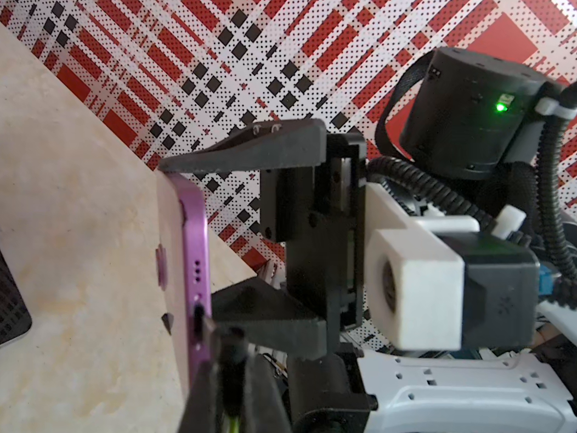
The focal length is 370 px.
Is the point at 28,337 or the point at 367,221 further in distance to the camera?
the point at 28,337

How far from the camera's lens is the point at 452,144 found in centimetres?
22.8

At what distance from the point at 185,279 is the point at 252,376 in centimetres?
3.2

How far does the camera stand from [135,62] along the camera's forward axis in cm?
59.1

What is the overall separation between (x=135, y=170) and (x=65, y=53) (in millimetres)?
261

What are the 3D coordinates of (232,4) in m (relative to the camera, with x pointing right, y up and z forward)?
(-0.086, 0.310, 0.541)

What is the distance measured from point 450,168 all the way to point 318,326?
117 mm

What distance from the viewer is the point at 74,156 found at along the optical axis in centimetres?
48.1

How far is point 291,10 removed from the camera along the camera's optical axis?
538 millimetres

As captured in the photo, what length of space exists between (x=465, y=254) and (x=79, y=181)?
1.564 ft

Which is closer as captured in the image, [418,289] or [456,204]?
[418,289]

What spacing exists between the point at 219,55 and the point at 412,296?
1.786ft

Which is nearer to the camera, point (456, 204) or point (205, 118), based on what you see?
point (456, 204)

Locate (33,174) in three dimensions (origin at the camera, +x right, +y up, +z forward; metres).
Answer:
(-0.314, 0.047, 0.411)

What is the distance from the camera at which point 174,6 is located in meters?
0.548

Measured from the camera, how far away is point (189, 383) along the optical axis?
118mm

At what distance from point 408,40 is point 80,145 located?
50.1 cm

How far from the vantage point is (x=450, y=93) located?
219 mm

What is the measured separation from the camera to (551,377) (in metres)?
0.428

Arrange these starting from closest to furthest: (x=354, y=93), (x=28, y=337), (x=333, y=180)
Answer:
(x=333, y=180) → (x=28, y=337) → (x=354, y=93)

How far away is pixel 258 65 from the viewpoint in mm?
578

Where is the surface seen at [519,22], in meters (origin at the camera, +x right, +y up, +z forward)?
(0.305, 0.246, 0.526)

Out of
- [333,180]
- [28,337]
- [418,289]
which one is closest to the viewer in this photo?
[418,289]
